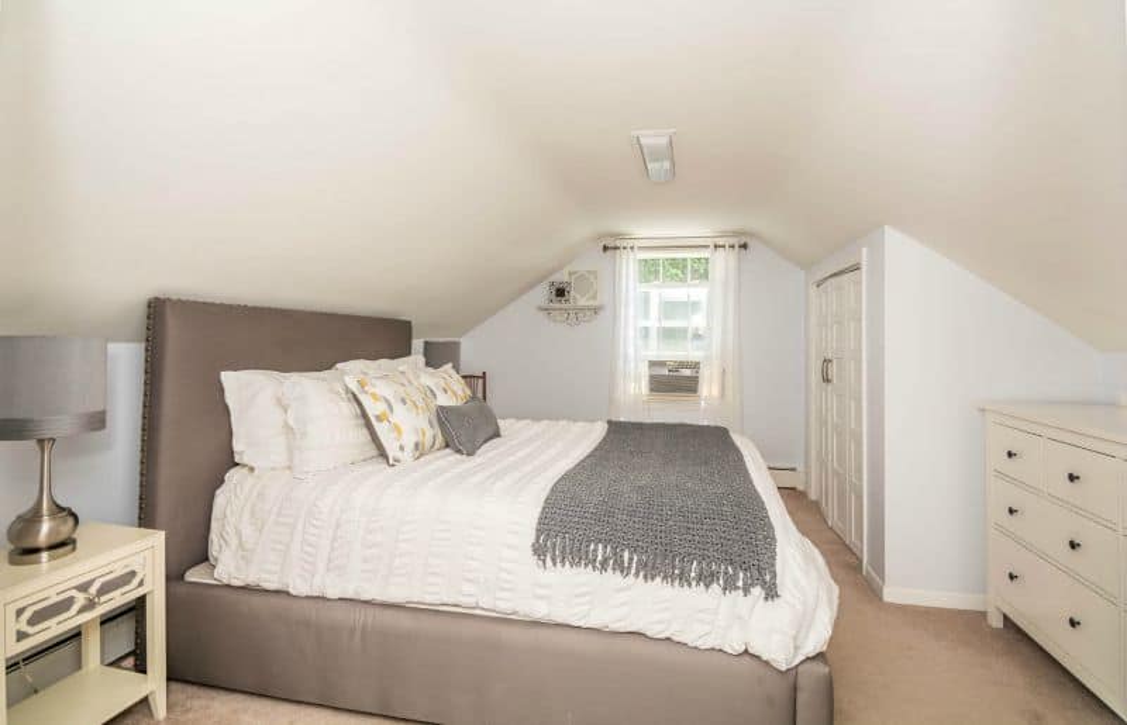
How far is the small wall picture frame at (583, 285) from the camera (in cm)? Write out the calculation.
Endpoints: (583, 269), (583, 305)
True size ≈ 32.7 cm
Size in pixels = 305 - 269 = 36 px
Focal length ≈ 560 px
Depth = focal length · true size / size in pixels = 560 · 32.7 / 36 = 508.7 cm
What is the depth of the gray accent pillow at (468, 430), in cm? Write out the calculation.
Endpoints: (441, 433), (498, 421)
True size ≈ 26.3 cm
Size in pixels = √((498 - 441)² + (433 - 421)²) = 58 px
Depth = focal length · true size / size in pixels = 560 · 26.3 / 58 = 253.9 cm
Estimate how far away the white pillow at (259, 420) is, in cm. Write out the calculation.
Endpoints: (256, 370), (256, 470)
True size ≈ 39.8 cm
Size in pixels = 470 - 370 = 100 px
Depth = focal length · true size / size in pixels = 560 · 39.8 / 100 = 222.9 cm
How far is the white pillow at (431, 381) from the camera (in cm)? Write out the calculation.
Endpoints: (398, 369), (472, 395)
True size ≈ 40.6 cm
Size in pixels = √((472 - 398)² + (395 - 369)²) = 78 px
Depth = focal length · true size / size in pixels = 560 · 40.6 / 78 = 291.5 cm
